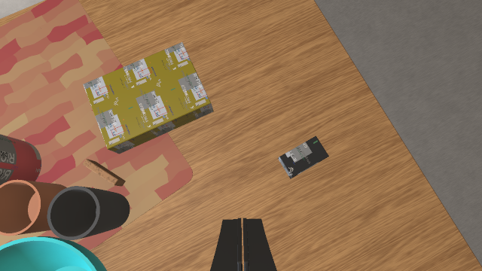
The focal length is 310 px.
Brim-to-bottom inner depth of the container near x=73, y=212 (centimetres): 9.1
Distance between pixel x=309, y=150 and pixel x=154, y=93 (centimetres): 21.6
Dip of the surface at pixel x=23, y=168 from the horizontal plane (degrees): 90
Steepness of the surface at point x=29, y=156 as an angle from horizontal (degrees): 90
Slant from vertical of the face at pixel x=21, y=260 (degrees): 30
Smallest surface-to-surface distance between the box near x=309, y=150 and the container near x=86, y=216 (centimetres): 20.7
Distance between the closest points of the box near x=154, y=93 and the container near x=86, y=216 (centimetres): 5.0
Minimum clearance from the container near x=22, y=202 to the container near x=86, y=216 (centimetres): 2.4
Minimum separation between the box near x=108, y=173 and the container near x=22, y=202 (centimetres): 4.1
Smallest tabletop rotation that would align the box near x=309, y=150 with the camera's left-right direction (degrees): 30
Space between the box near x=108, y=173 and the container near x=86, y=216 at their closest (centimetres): 0.8
